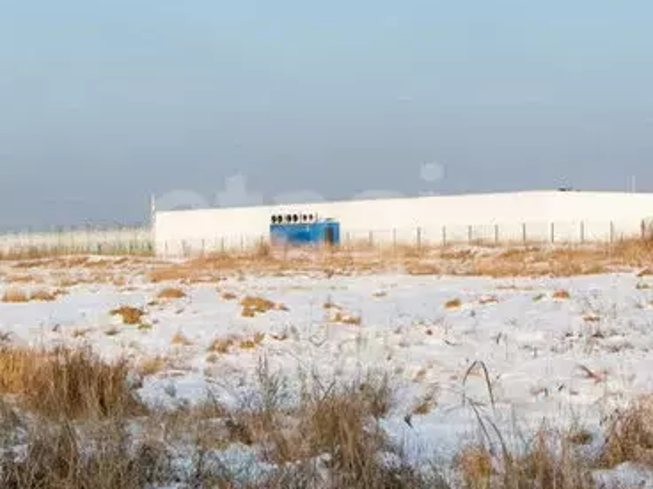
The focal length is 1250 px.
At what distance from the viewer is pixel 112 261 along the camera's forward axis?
48.5 metres

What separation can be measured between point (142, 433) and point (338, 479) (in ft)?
5.97

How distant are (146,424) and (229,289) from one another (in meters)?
13.7

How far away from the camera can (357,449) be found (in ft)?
20.5

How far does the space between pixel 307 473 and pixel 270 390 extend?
197 cm

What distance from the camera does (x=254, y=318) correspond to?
15.0 metres

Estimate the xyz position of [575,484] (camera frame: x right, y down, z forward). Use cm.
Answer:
(102, 98, 514)

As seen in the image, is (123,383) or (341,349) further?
(341,349)

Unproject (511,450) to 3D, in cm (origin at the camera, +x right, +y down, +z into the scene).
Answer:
(96, 107, 650)

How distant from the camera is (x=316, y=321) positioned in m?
14.3

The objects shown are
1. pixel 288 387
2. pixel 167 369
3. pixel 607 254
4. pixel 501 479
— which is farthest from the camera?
pixel 607 254

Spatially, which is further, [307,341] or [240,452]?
[307,341]

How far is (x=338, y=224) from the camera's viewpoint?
229 ft

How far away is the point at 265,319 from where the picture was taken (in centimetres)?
1477

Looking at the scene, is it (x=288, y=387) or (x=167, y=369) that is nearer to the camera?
(x=288, y=387)

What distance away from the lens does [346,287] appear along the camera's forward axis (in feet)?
69.5

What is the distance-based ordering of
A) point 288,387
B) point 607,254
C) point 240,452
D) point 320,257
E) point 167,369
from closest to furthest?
point 240,452 → point 288,387 → point 167,369 → point 607,254 → point 320,257

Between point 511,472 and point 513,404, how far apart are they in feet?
10.0

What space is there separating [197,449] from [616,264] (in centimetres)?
2439

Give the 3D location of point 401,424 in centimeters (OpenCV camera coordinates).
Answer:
(47, 112, 778)

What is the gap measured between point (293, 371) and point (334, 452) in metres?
3.89

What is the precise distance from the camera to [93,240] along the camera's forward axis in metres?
74.3

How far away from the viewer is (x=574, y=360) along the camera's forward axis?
10.7 meters
